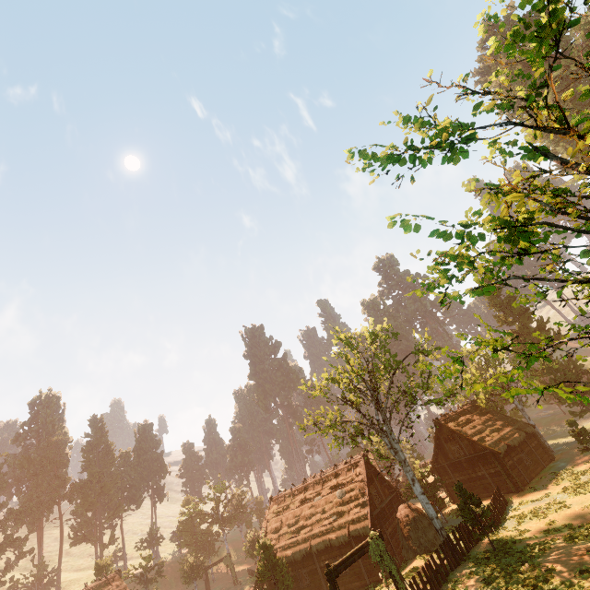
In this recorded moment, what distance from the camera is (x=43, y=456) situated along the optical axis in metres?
60.7

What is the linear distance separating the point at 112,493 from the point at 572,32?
11748 cm

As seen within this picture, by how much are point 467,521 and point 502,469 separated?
13.8m

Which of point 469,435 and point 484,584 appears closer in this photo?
point 484,584

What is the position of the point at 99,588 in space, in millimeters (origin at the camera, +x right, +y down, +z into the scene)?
(-21125, 31663, 31812)

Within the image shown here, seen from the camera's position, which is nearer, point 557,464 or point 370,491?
point 370,491

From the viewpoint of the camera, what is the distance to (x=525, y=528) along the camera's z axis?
65.2 feet

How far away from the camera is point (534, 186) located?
509 centimetres

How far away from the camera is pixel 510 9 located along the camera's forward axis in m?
55.8

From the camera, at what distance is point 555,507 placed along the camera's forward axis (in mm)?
20938

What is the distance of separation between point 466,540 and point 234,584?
3894cm

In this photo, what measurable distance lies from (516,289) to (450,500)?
123 ft

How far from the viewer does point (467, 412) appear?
116 ft

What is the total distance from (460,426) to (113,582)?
1664 inches

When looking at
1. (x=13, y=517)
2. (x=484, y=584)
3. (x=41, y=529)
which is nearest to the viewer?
(x=484, y=584)

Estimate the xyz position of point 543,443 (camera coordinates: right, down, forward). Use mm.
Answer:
(26739, 16024, 31750)

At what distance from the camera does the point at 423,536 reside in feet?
72.0

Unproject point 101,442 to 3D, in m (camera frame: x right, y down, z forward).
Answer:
(-44.31, 33.74, 67.69)

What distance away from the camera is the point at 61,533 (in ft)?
188

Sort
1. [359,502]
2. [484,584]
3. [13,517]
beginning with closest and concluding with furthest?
[484,584] → [359,502] → [13,517]

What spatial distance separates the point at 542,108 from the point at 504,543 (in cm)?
2364

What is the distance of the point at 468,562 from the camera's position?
682 inches

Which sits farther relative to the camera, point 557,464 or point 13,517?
point 13,517
